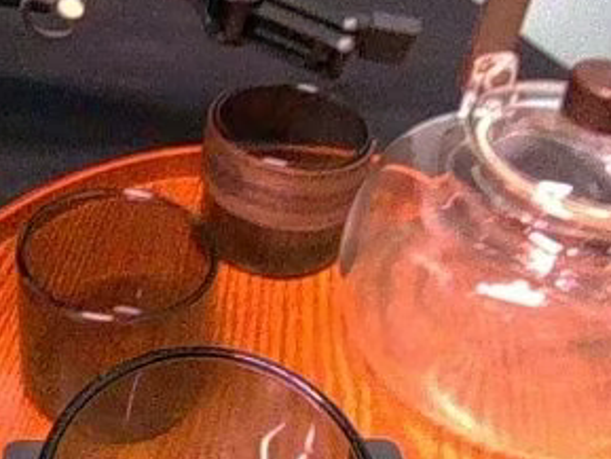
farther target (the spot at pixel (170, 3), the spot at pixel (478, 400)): the spot at pixel (170, 3)
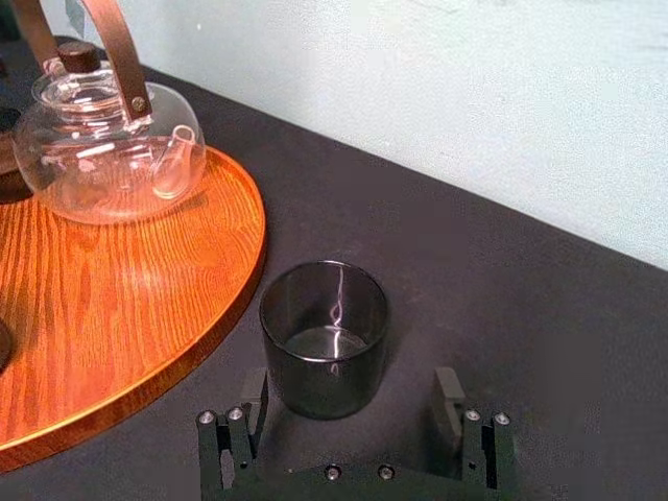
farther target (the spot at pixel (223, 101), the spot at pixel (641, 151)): the spot at pixel (223, 101)
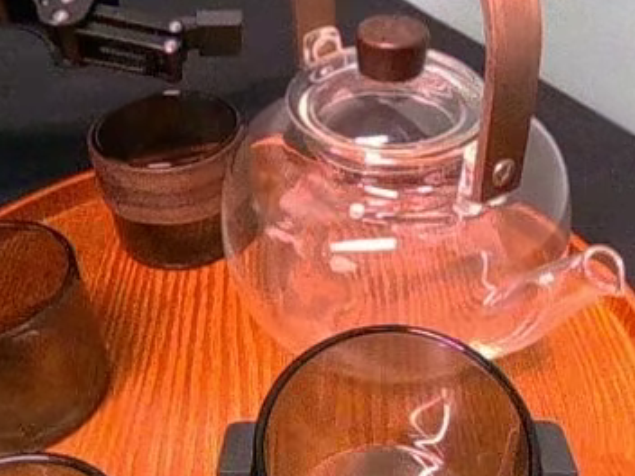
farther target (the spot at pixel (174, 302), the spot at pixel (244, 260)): the spot at pixel (174, 302)
